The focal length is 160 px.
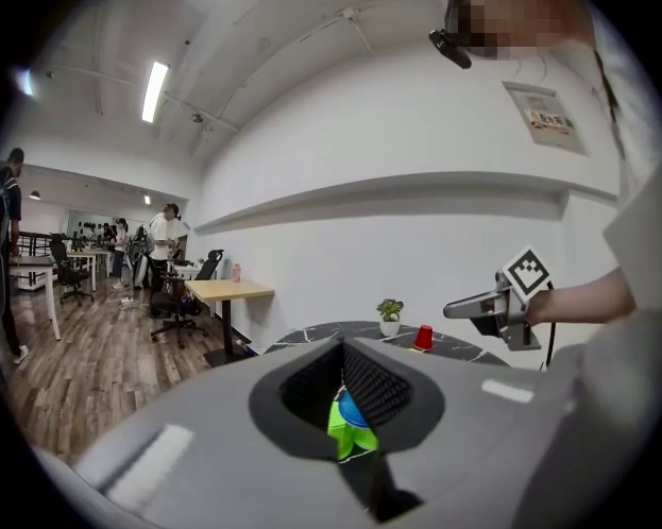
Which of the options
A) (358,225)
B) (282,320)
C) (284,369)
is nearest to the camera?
(284,369)

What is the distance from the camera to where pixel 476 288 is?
62.0 cm

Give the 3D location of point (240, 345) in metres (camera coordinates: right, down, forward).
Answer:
(-0.984, 0.887, 1.511)

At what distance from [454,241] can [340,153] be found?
33.36 inches

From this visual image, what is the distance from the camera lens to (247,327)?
5.328 feet

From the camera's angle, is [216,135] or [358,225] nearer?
[358,225]

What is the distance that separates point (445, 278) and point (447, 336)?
28.3cm

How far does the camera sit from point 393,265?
33.67 inches

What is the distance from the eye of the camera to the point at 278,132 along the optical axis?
129.8cm

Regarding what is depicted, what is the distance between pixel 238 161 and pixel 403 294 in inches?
94.62

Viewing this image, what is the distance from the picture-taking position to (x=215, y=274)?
2117 millimetres

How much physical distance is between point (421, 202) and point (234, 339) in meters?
2.211

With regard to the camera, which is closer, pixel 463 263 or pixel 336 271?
pixel 463 263

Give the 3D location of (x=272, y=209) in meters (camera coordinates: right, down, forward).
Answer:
(-0.568, -0.529, 1.456)

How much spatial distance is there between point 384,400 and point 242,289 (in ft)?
4.611

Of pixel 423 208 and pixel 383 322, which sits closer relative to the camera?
pixel 383 322

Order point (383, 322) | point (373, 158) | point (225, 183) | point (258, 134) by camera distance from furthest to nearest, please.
point (225, 183) > point (258, 134) > point (373, 158) > point (383, 322)

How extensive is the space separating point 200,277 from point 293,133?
190.9cm

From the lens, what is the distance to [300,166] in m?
1.075

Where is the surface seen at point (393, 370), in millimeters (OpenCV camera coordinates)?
(30, 51, 66)

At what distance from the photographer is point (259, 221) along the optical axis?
1.561m

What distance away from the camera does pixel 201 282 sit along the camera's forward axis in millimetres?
1266

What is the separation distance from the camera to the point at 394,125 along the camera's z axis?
27.81 inches
